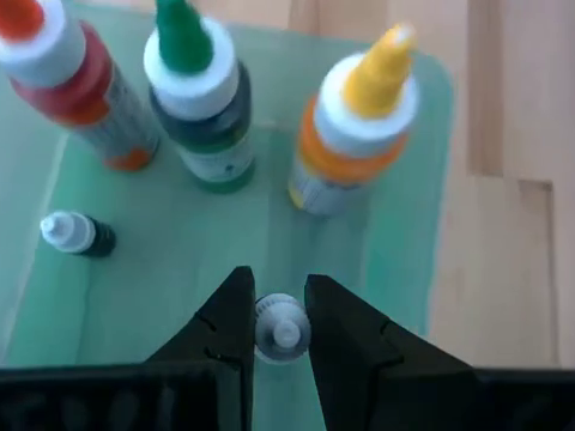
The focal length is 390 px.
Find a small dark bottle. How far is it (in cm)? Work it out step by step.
Pixel: (79, 235)
Edge pixels: (74, 253), (81, 215)
Size in the image = √((81 - 74)² + (253 - 215)²) = 39 px
Real size ≈ 1.7 cm
Depth = focal length × real size / size in the image = 390 × 1.7 / 39 = 17.0 cm
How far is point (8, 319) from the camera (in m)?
0.193
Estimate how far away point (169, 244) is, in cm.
19.7
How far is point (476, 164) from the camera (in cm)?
19.8
